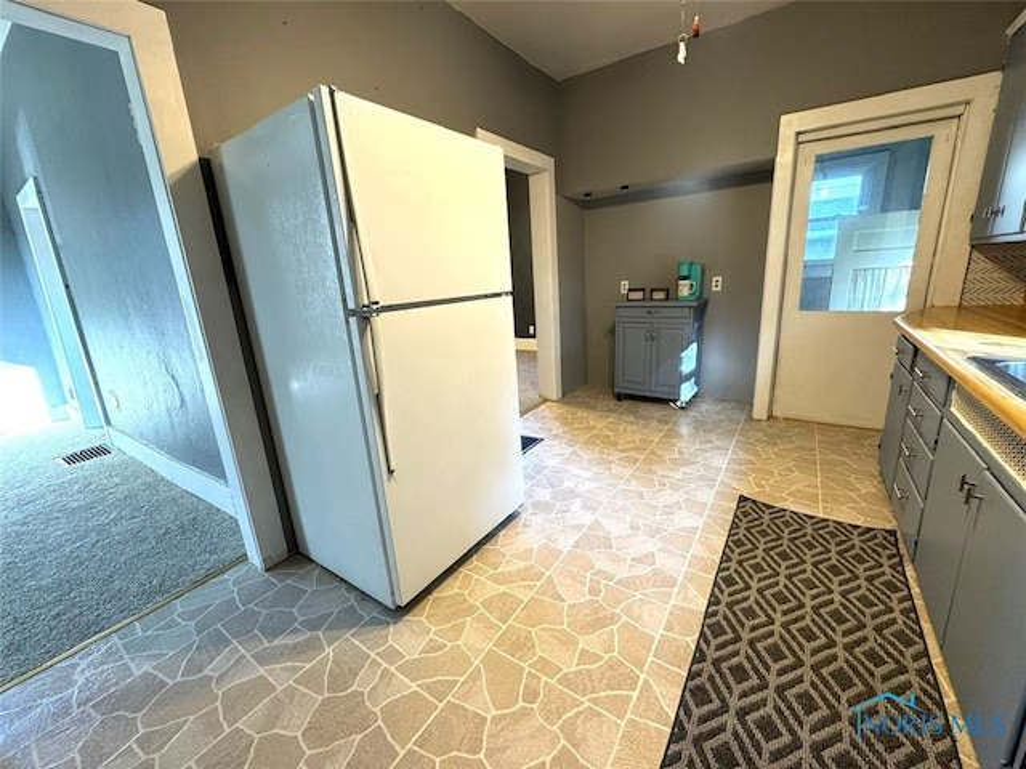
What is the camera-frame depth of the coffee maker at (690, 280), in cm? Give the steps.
Edges: (690, 260), (690, 300)
Physical size parallel to the image plane ≈ 35.0 cm
Size in pixels = 300 - 260 = 40 px
Focal length ≈ 400 px
Depth = focal length * physical size / size in pixels = 400 * 35.0 / 40 = 350.0 cm
